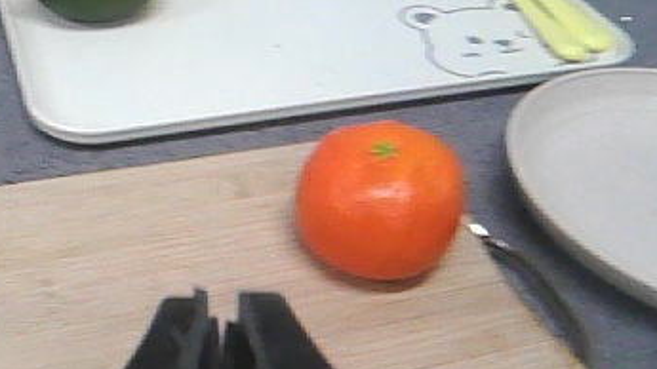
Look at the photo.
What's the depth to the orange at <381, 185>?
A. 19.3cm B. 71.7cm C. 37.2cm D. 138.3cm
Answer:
C. 37.2cm
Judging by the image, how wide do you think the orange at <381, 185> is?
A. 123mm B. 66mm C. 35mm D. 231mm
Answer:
B. 66mm
